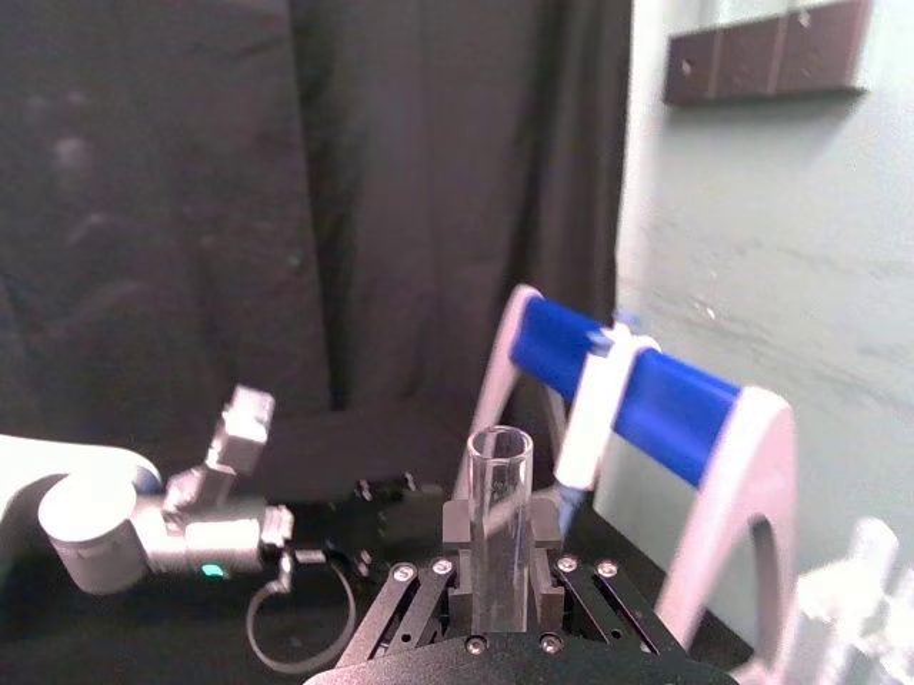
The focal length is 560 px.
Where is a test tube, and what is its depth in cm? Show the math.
Pixel: (500, 450)
Edges: (471, 529), (529, 529)
Span in the image = 529 - 471 = 58 px
Real span ≈ 1.5 cm
Distance from the camera = focal length * real span / span in the image = 560 * 1.5 / 58 = 14.5 cm
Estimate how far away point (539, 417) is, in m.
1.026
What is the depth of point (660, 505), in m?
0.982
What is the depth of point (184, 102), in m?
0.669
